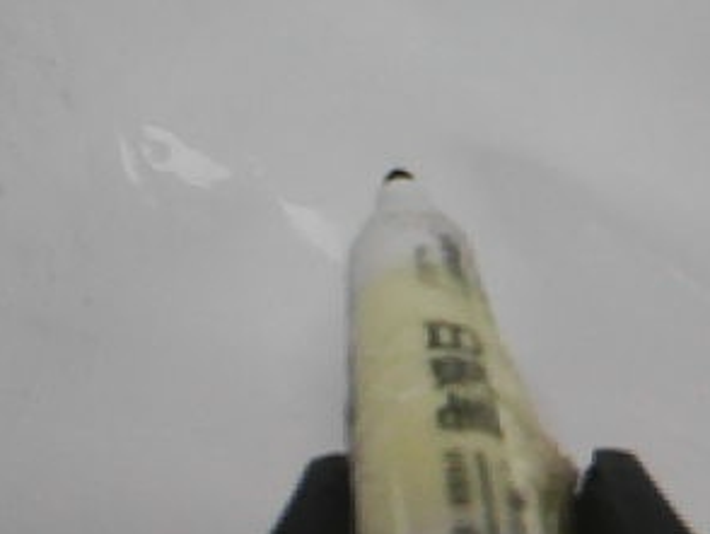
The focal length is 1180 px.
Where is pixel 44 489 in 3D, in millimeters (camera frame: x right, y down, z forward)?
(-58, 42, 234)

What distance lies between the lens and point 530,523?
0.10m

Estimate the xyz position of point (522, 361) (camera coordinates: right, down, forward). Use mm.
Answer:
(27, 15, 189)

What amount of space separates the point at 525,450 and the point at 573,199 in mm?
89

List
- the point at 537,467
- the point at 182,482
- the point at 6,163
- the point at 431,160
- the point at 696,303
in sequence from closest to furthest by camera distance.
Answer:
the point at 537,467
the point at 696,303
the point at 431,160
the point at 182,482
the point at 6,163

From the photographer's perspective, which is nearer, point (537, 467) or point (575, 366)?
point (537, 467)

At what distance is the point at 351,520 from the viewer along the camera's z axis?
10.3cm

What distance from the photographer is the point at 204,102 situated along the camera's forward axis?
8.71 inches

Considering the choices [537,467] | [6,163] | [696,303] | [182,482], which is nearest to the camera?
[537,467]

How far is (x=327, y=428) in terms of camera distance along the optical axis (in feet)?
0.68

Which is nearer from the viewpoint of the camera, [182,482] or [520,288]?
[520,288]

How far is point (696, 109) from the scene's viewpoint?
0.18m

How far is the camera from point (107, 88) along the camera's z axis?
0.23 meters

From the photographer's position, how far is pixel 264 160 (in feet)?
0.70

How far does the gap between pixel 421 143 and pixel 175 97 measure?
52mm

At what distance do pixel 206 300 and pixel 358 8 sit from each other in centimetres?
5.9

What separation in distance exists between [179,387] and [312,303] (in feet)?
0.10

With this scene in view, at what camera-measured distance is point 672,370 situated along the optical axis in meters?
0.18

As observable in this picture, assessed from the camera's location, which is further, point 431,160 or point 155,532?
point 155,532

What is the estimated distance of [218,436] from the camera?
0.22 metres

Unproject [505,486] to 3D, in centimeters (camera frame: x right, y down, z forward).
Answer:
(1.2, 1.8, 9.7)

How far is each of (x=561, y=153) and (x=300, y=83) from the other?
0.05m

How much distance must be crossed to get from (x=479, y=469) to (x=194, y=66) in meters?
0.14
